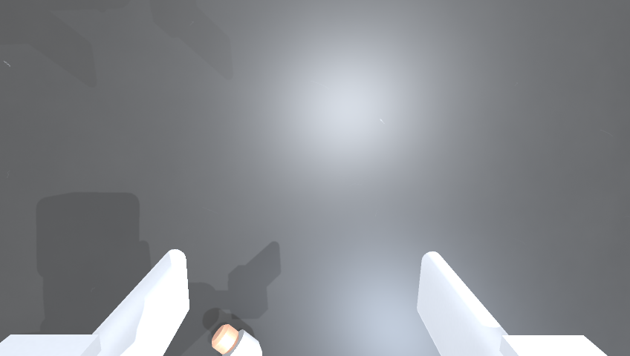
Input: How far is the plug at pixel [235, 343] to pixel [484, 174]?
Output: 23.1 cm
Input: How far away does the plug at pixel [235, 343] sit from the point where this was shot?
Output: 23.3 cm
Input: Figure out whether pixel [345, 19] or pixel [612, 167] is nearer the camera.
Output: pixel [345, 19]
Input: How far is pixel [484, 174] from me, looking through this camera?
Output: 27.3 cm
